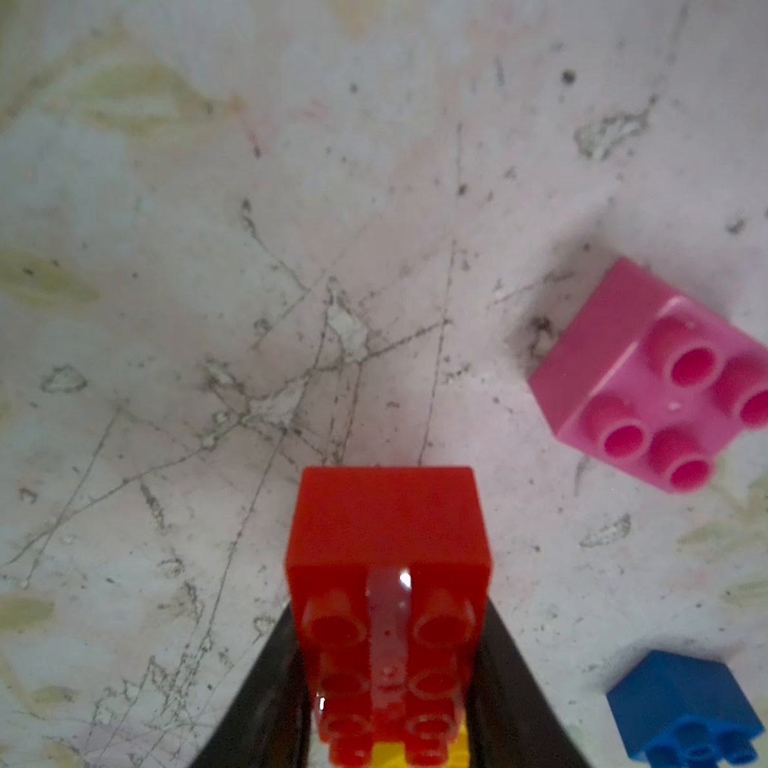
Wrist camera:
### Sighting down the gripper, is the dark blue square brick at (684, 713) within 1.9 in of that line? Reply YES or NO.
NO

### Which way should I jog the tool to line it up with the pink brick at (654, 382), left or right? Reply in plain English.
That's right.

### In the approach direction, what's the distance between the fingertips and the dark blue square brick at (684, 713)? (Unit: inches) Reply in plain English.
0.5 in more.

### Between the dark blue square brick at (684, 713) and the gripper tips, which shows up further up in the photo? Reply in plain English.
The gripper tips are further up in the photo.

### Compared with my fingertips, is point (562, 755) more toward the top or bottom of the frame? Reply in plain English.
Point (562, 755) is nearer the bottom of the frame than the fingertips.

